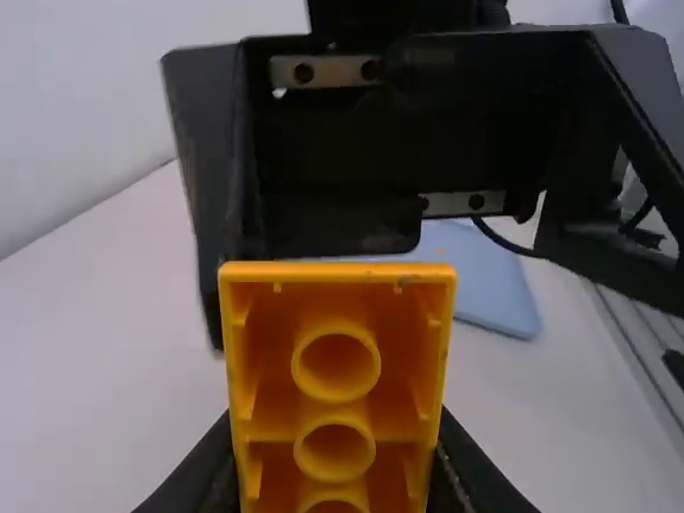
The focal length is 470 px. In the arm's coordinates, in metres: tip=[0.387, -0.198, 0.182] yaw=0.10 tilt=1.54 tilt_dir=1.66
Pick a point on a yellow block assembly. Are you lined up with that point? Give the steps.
Yellow block assembly: at (336, 345)
Spot straight below the gripper: below the picture
Gap right in the picture ≈ -0.005 m
Gap up in the picture ≈ -0.009 m, after correcting for the viewing angle (in raw pixels, the point is above the landing spot)
Picture right, in the arm's axes = (cos(yaw), sin(yaw)) = (cos(0.10), sin(0.10)) = (0.995, 0.100)
Picture up, in the arm's axes = (-sin(yaw), cos(yaw)) = (-0.100, 0.995)
Move = gap right · picture right + gap up · picture up = -0.005 · (0.995, 0.100) + (-0.009) · (-0.100, 0.995) = (-0.004, -0.009) m
Goal = tip + move = (0.387, -0.198) + (-0.004, -0.009) = (0.383, -0.207) m
Distance to move = √((-0.004)² + (-0.009)²) = 0.010 m
Lined up (within 0.02 m)? 0.010 < 0.02, so yes
